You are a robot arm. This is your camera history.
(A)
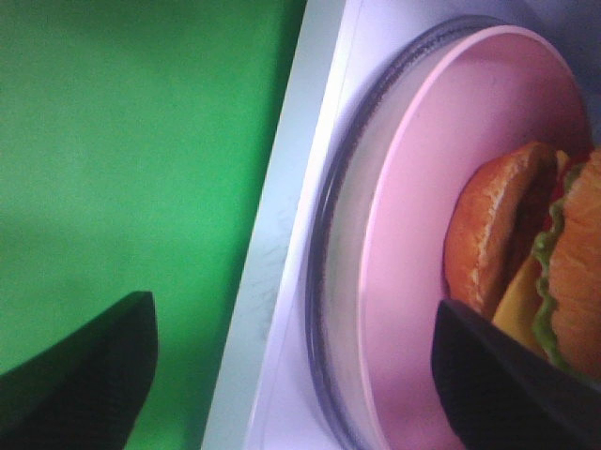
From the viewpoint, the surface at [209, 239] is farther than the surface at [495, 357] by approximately 11 centimeters.
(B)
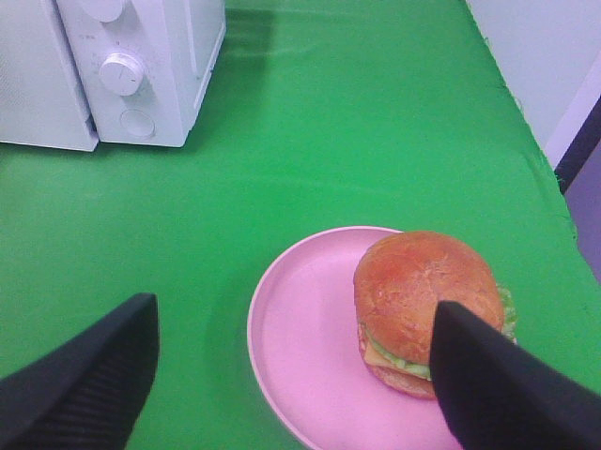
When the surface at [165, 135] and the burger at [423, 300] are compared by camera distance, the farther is the surface at [165, 135].
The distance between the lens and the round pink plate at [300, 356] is 37 centimeters.
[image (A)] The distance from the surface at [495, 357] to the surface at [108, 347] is 8 centimeters.
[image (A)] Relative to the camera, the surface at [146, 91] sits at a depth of 19 centimeters.
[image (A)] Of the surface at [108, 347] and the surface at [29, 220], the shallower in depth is the surface at [108, 347].
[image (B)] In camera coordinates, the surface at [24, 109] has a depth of 50 centimeters.
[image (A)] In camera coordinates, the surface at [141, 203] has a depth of 19 centimeters.
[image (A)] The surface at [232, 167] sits 21 centimeters from the camera.
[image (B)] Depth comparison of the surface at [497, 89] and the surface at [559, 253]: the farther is the surface at [497, 89].
